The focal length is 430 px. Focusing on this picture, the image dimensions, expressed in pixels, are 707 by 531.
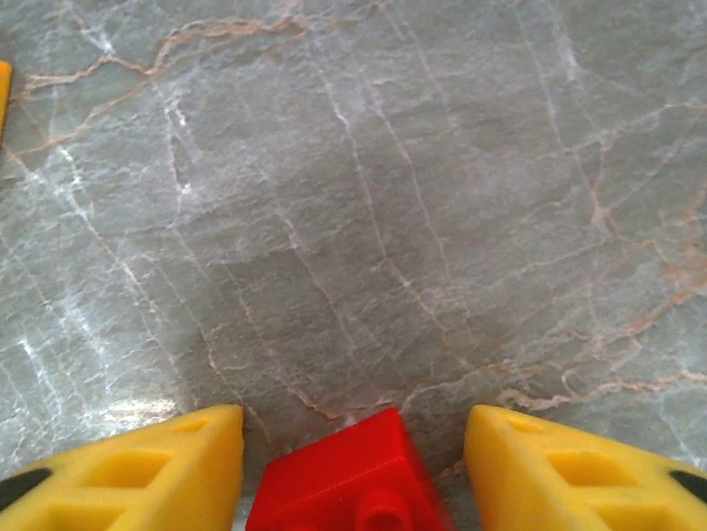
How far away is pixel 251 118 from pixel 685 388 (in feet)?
0.346

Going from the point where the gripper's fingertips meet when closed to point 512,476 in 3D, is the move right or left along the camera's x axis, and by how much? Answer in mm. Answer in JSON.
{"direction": "right", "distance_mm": 26}

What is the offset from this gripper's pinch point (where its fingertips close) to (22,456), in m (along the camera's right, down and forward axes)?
(-0.074, 0.007, 0.000)

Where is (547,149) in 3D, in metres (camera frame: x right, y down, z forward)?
(0.037, -0.022, 0.084)

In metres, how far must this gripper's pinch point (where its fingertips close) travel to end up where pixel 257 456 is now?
0.023

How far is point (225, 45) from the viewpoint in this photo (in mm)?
82

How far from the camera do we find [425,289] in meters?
0.088

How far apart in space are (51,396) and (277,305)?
53 mm

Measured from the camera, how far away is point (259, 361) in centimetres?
9.0

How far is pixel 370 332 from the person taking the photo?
0.089 meters

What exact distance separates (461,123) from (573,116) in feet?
0.072

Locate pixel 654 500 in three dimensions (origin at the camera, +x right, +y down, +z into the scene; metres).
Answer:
(0.040, 0.032, 0.057)

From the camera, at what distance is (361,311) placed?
0.291 ft

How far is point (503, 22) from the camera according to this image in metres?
0.081

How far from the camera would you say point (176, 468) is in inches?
2.53

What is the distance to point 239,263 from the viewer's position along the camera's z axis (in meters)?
0.088

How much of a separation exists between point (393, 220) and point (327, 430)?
47 millimetres

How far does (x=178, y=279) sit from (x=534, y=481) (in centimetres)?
7.4

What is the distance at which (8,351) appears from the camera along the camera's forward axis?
9.0cm

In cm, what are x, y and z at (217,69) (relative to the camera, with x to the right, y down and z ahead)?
(-2.7, -3.7, 8.3)

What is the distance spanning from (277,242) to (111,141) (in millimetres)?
38
